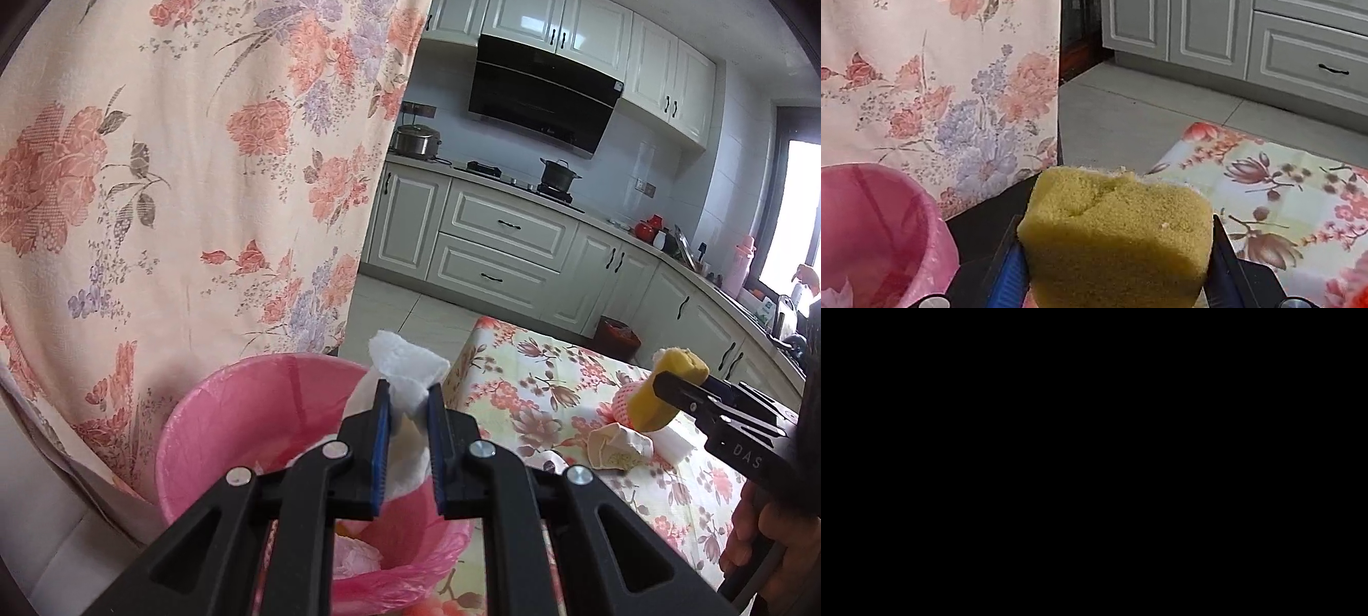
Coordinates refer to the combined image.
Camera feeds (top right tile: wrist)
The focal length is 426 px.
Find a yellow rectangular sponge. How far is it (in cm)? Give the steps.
Location: (1116, 261)
Opposite edges: (1017, 236), (1203, 285)
Apparent size = sqrt((1203 - 1017)^2 + (285 - 236)^2) = 192 px
Real size: about 4.7 cm
Depth = focal length * real size / apparent size = 426 * 4.7 / 192 = 10.4 cm
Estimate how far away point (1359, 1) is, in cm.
134.3
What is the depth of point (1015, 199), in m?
0.769
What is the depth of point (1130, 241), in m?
0.094
